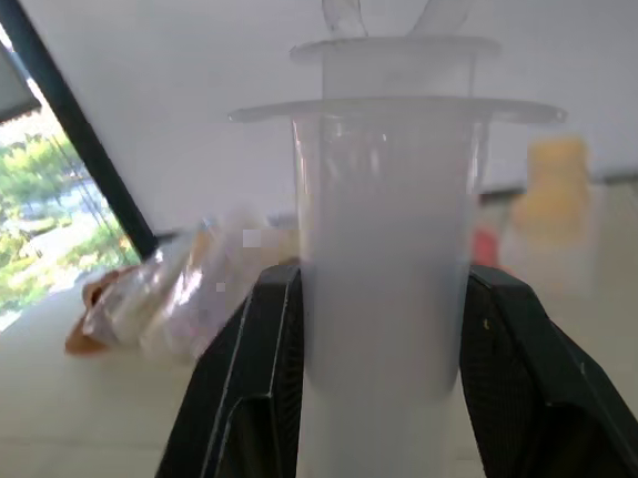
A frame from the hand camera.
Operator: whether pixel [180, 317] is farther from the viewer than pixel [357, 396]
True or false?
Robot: true
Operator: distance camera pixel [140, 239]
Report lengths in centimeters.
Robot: 96.9
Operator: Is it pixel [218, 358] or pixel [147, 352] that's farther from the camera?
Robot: pixel [147, 352]
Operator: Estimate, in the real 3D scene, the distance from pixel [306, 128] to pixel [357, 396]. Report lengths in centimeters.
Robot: 5.4
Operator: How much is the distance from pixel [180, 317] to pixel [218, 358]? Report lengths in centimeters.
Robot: 40.0
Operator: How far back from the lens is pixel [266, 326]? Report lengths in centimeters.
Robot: 7.2
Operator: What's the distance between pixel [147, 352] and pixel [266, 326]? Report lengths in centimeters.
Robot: 44.2
